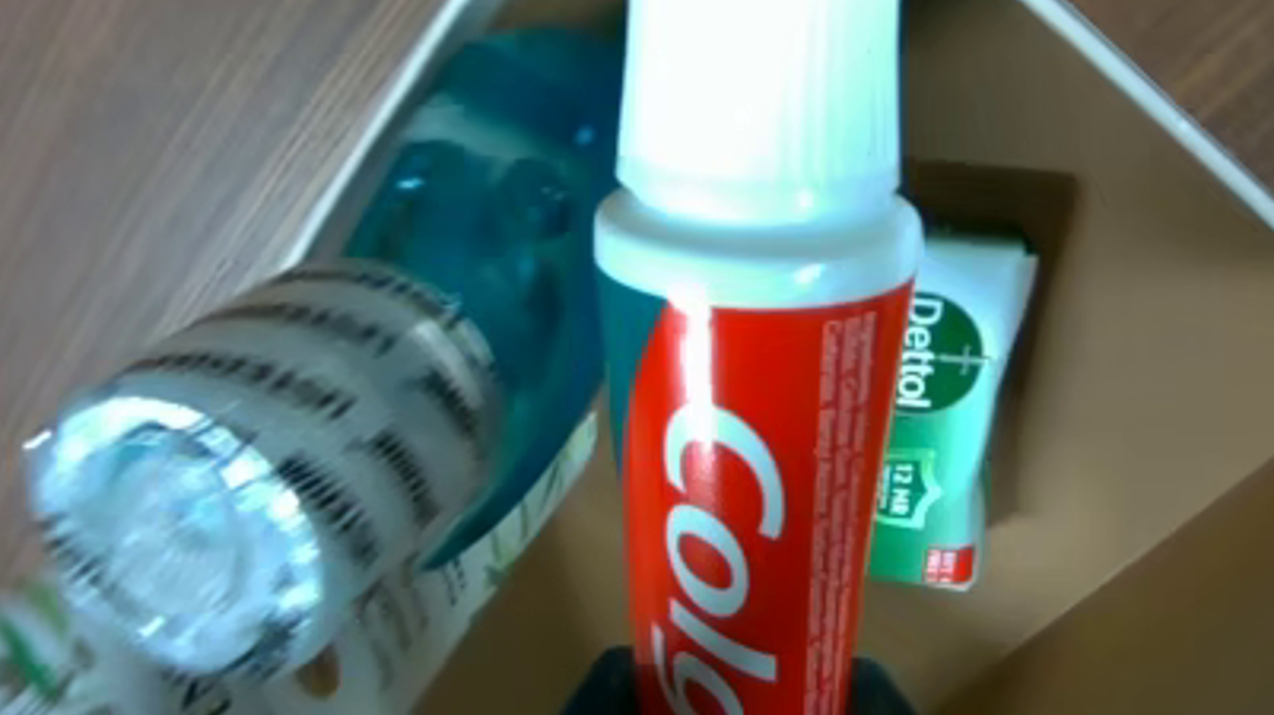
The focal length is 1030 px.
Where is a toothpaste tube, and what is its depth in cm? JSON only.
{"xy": [757, 239], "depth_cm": 6.2}
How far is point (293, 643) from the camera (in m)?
0.09
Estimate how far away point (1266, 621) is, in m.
0.21
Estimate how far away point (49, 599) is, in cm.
13.1
